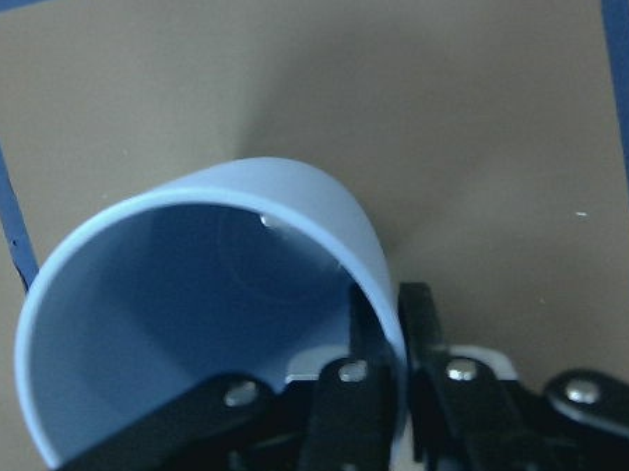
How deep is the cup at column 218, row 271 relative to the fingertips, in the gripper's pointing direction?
0.076 metres
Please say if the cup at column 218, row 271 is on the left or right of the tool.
left
